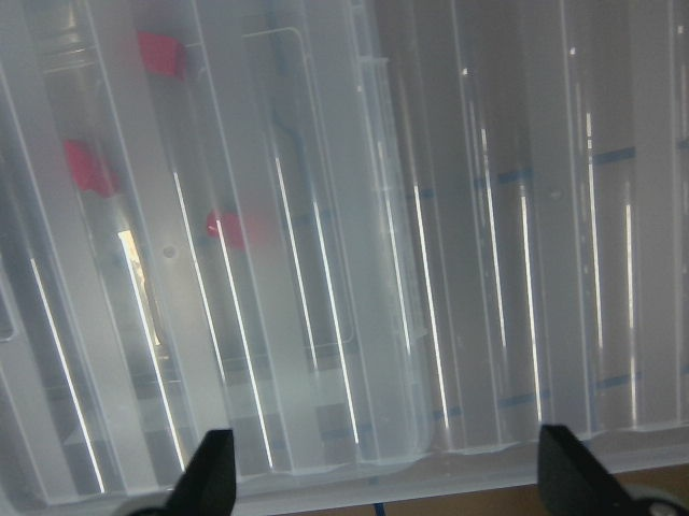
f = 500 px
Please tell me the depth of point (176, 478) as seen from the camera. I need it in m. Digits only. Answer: 0.312
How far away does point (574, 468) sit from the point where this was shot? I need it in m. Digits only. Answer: 0.121
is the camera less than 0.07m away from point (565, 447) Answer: no
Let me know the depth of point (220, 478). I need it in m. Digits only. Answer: 0.129
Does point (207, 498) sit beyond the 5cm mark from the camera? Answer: yes
